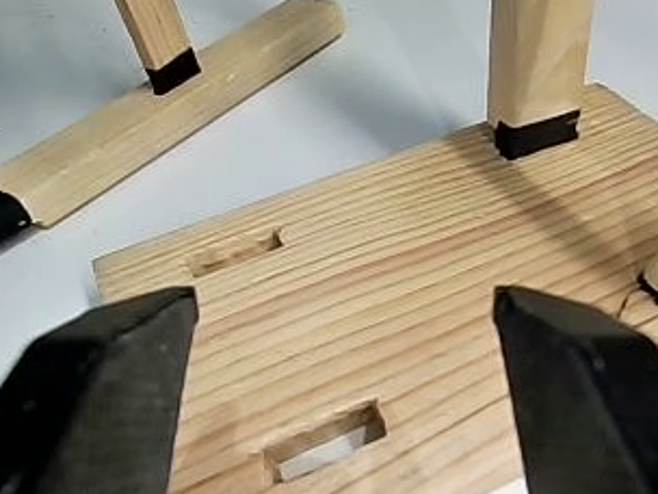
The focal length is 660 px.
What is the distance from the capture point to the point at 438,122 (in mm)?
325

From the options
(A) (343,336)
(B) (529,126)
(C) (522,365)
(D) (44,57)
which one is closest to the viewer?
(C) (522,365)

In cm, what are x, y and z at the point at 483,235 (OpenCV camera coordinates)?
(5.6, -0.4, 23.5)

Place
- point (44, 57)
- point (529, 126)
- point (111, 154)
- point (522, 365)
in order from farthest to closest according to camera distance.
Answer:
1. point (44, 57)
2. point (111, 154)
3. point (529, 126)
4. point (522, 365)

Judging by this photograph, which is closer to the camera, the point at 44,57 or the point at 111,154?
the point at 111,154

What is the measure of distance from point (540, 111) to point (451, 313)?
96 mm

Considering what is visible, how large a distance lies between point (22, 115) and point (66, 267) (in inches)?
5.00

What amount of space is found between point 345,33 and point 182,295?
1.069 ft

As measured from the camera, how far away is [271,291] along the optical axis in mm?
230

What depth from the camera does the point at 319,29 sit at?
1.243 ft

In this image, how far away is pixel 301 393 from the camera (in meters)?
0.198

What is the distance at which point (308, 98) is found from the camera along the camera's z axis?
0.351 metres

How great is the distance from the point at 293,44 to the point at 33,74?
154mm

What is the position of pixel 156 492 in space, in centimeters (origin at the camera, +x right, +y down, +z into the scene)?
(-2.3, 3.3, 8.9)

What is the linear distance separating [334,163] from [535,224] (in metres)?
0.111

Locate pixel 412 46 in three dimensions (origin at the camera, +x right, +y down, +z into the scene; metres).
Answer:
(0.048, -0.115, 0.377)

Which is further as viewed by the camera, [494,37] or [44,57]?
[44,57]

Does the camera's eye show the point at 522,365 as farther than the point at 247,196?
No

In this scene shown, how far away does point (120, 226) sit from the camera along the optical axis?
29.8cm

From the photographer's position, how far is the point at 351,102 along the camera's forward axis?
0.345 m

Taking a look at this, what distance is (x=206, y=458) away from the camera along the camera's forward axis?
187 millimetres

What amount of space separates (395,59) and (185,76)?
0.115m

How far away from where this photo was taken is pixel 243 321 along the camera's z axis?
0.727ft
